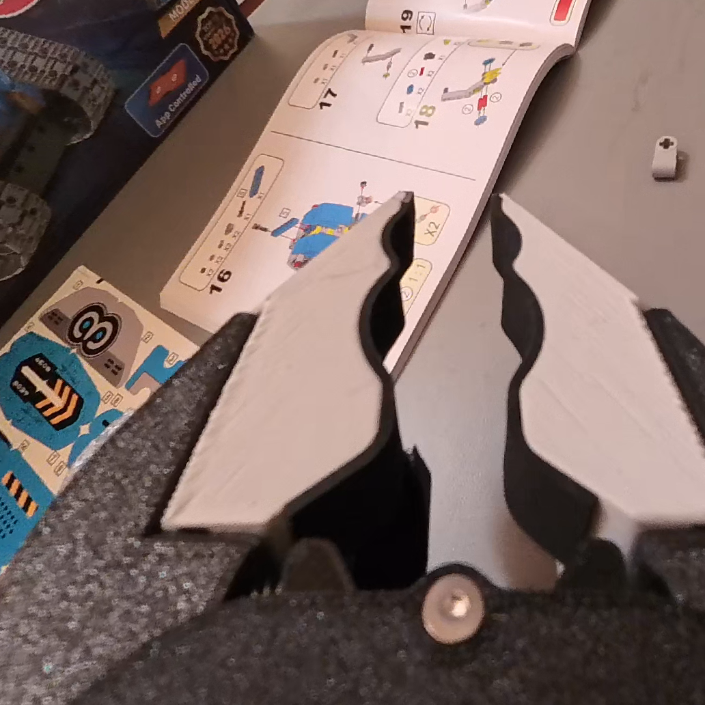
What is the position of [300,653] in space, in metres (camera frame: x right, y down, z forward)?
(-0.003, 0.025, 0.056)

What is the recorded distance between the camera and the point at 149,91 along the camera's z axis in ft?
1.02

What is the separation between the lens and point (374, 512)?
0.259 ft

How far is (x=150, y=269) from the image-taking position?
11.14 inches

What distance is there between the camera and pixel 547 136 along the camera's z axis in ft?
0.68

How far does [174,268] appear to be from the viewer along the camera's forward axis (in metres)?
0.28

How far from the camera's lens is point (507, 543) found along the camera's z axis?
0.527 ft

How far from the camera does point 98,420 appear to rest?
255mm

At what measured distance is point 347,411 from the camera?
80 millimetres

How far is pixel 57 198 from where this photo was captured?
302 millimetres
